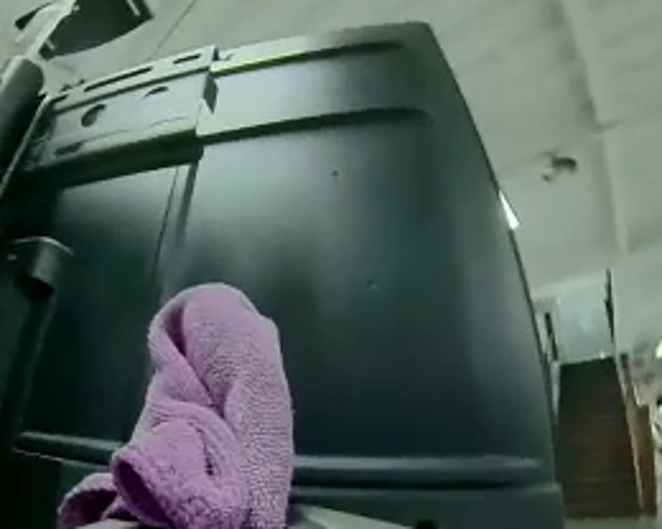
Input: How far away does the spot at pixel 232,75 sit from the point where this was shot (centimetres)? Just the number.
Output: 46.8
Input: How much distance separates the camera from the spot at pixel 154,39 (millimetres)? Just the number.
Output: 1619
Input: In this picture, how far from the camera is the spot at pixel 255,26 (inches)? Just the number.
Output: 64.9
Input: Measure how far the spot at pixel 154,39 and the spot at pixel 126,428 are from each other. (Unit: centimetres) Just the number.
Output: 196.9
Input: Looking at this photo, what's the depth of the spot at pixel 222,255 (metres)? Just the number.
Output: 0.309
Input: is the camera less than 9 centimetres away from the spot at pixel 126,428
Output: No
